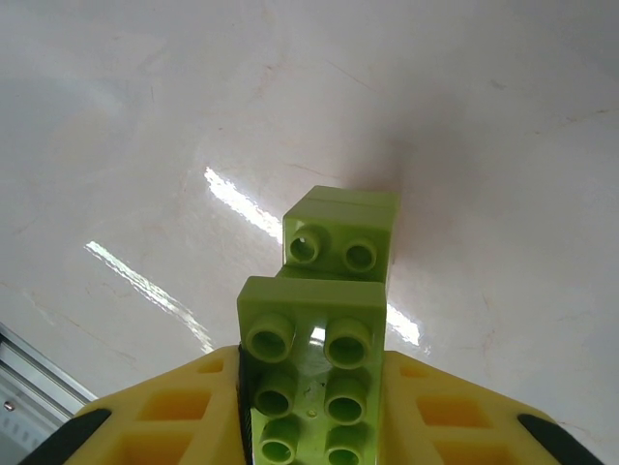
the long lime-green lego brick seen at column 310, row 358 distance from lens (m): 0.084
the surface at column 406, row 137 distance from lens (m): 0.166
the smaller lime-green brick seen at column 340, row 232 distance from lens (m): 0.108
